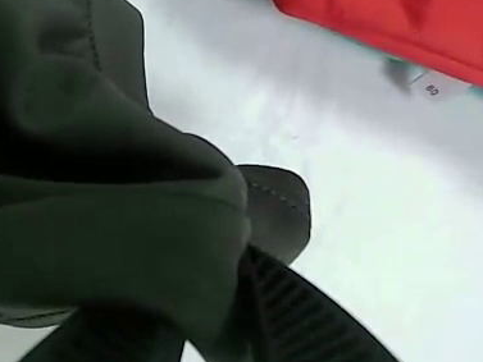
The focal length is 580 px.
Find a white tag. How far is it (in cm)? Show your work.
Location: (433, 85)
Edge pixels: (415, 78), (457, 94)
Size in the image = sqrt((457 - 415)^2 + (94 - 78)^2) = 45 px
True size: about 1.7 cm
Distance from the camera = focal length * true size / size in the image = 580 * 1.7 / 45 = 21.9 cm
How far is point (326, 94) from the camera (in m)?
0.21
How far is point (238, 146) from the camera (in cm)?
20.6
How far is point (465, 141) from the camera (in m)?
0.23
